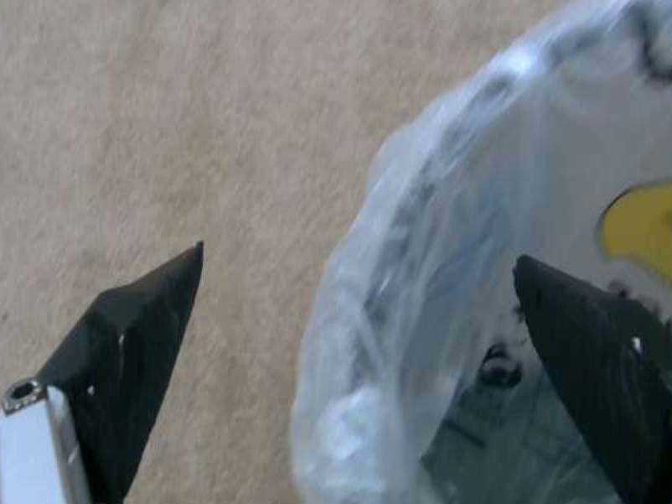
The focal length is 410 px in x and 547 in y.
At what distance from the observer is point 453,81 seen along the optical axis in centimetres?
42.5

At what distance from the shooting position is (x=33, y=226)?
43.8 centimetres

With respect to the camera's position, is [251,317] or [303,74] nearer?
[251,317]

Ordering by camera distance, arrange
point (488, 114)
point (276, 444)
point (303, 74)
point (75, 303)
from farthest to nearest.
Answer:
point (303, 74) > point (75, 303) > point (276, 444) > point (488, 114)

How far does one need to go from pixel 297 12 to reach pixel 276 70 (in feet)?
0.221

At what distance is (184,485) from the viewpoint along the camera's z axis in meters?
0.330

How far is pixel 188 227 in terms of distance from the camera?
41.2 centimetres

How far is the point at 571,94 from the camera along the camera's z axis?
0.136 meters

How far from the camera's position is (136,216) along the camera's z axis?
16.69 inches

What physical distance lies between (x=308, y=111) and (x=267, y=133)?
47 millimetres

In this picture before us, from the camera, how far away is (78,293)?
15.90 inches

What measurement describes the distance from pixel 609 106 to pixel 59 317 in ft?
1.506

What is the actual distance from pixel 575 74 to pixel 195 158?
38.2cm

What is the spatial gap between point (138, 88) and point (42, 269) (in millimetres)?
188

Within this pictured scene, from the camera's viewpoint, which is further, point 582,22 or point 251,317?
point 251,317

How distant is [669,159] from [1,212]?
585 mm

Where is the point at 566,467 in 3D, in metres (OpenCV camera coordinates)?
(0.164, 0.115, 0.285)

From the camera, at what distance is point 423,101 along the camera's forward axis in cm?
42.2

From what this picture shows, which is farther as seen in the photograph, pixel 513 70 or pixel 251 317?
pixel 251 317

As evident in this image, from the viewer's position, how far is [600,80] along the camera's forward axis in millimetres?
135

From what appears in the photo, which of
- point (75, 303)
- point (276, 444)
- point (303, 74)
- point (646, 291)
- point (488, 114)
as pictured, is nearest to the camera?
point (488, 114)

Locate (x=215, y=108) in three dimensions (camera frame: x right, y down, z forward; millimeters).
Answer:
(-133, -120, 457)

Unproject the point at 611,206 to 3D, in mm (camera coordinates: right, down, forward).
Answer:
(118, -14, 175)
